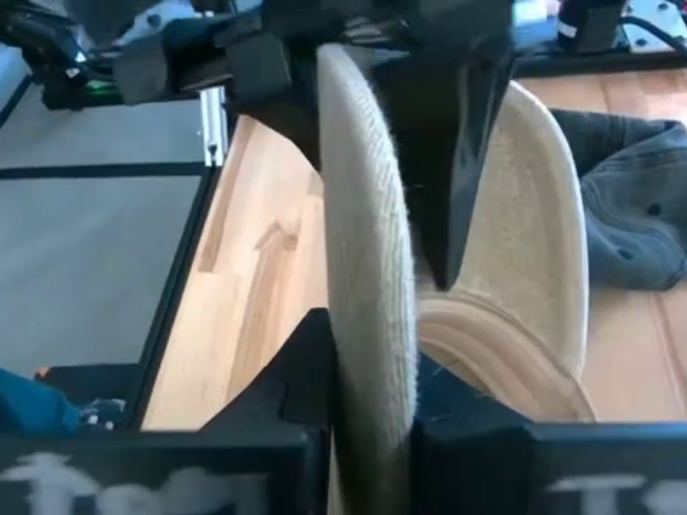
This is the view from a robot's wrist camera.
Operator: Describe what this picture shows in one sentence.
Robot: A black robot gripper is closed around the edge of a tan hat above a wooden table, with a dark grey fabric item lying to the right.
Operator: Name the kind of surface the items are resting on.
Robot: A light wooden tabletop
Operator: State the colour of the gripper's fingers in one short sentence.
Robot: The gripper's fingers are black.
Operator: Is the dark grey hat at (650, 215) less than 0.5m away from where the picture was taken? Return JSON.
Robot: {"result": true}
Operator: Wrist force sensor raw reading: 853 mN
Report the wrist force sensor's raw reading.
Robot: 853 mN
